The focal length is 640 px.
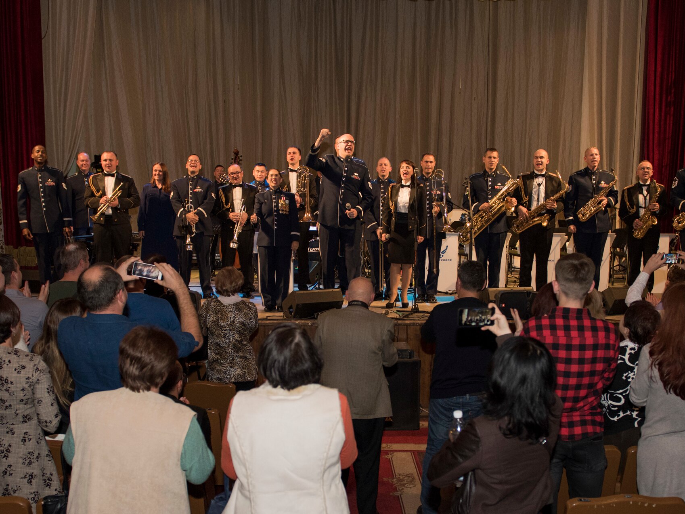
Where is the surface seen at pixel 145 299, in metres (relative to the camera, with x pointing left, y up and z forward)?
(0.99, -0.21, 3.24)

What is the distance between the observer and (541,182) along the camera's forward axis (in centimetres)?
730

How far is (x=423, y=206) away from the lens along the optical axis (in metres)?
6.28

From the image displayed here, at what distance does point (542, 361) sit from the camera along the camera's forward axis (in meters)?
1.96

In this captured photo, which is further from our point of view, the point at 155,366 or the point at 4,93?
the point at 4,93

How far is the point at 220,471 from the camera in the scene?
3.35 metres

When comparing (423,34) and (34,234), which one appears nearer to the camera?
(34,234)

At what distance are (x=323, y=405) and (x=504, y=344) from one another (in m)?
0.60

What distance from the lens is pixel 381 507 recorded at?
3730 mm

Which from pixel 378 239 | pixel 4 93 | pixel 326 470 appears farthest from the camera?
pixel 4 93

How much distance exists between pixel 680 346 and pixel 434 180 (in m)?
4.83

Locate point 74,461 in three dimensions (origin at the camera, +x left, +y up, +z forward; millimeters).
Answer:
(872, -668, 2114)

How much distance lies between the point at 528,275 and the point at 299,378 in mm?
5715

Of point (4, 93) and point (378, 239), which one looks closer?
point (378, 239)

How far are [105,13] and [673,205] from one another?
9020mm

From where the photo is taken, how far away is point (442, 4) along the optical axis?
10.9 m

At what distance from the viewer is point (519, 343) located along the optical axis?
1.99 meters

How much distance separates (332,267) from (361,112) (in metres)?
4.98

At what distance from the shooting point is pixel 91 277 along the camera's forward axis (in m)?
2.60

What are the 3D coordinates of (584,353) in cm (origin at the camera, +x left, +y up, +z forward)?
(-99, -39, 259)

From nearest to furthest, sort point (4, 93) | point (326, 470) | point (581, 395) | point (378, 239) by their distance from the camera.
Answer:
point (326, 470), point (581, 395), point (378, 239), point (4, 93)

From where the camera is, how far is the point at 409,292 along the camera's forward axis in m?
7.97

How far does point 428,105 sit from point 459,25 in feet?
4.66
